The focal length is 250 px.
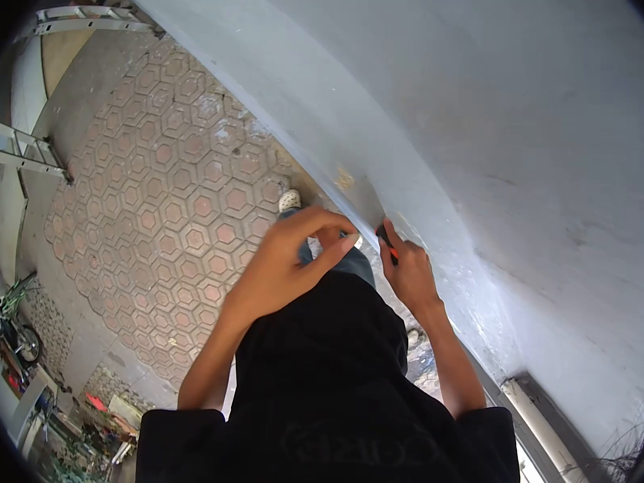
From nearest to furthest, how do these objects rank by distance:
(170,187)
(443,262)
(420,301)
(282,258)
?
(282,258), (420,301), (443,262), (170,187)

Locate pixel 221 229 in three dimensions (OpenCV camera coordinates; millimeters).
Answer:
(-552, -68, 1282)

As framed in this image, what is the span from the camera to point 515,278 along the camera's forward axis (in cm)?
34.8

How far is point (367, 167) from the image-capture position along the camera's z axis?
0.43 meters

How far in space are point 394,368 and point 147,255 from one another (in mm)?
1517

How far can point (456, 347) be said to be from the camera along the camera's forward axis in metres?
0.33

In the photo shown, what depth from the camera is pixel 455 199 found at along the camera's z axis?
0.40m

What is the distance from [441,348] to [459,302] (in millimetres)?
289

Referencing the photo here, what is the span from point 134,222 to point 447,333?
1651mm

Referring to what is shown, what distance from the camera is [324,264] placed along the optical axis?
0.24 metres

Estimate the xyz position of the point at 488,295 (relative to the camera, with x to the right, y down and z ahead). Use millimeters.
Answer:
(450, 149, 552)

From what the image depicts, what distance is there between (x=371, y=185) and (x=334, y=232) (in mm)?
216

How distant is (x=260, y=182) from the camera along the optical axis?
1.23m

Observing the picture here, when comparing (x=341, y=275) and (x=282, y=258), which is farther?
(x=341, y=275)

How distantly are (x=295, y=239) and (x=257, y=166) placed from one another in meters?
1.09

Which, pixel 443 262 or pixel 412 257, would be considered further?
pixel 443 262

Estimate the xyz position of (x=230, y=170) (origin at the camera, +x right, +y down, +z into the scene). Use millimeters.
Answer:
(-476, -366, 1190)

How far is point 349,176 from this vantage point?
1.474 ft

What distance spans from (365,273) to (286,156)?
0.75 meters

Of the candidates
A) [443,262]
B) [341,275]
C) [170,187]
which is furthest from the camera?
[170,187]

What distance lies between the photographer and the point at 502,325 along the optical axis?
1.952 feet

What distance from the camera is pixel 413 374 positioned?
2.147 ft

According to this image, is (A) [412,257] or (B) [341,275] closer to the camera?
(A) [412,257]
